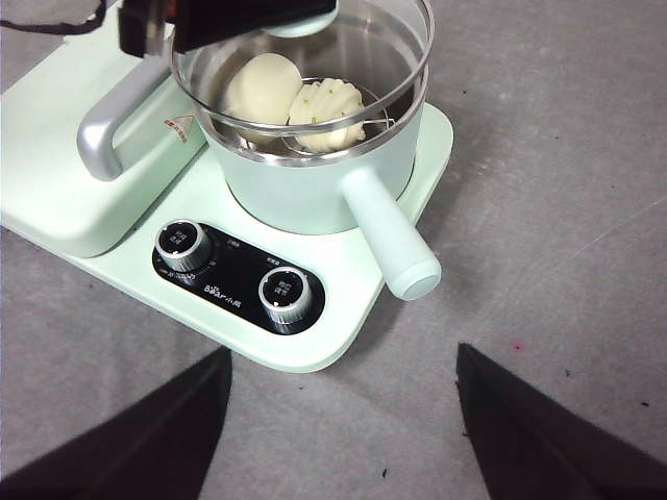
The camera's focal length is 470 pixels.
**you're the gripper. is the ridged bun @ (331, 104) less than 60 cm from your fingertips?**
yes

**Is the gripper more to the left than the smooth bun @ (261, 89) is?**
no

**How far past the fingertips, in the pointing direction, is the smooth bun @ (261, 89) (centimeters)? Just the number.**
24.1

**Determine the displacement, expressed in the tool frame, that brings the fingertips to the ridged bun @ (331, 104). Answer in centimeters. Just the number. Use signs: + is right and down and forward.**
-0.7, -4.7, 23.4

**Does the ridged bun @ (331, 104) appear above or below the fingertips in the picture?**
above

